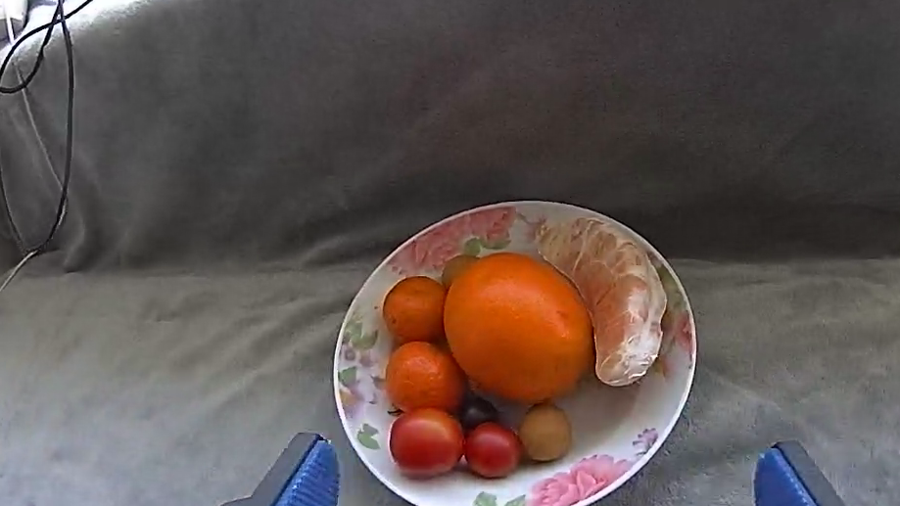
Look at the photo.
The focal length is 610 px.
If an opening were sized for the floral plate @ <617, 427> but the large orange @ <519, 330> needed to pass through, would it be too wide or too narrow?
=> Too wide
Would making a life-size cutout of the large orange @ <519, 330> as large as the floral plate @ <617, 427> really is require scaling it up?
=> Yes
